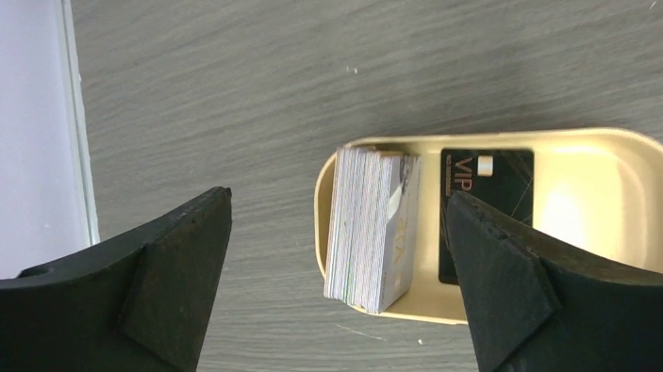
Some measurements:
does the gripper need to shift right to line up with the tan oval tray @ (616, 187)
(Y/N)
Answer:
Y
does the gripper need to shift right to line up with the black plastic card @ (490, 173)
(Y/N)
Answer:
Y
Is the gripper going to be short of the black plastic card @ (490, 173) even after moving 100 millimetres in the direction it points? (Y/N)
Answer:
N
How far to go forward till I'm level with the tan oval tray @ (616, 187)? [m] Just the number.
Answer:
0.043
